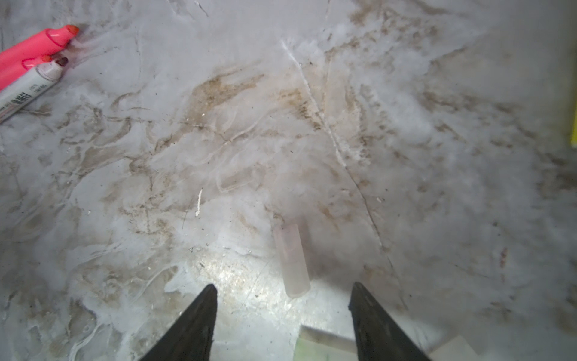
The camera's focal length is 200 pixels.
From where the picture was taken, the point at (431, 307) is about 10.7 cm away.
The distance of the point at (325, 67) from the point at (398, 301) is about 13.3 cm.
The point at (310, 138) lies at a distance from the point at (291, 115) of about 1.9 cm.
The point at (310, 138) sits 12.6 cm from the camera.
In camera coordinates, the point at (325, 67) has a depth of 12.5 cm.
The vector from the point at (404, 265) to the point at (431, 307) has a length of 2.3 cm.
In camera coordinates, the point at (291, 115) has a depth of 13.0 cm.
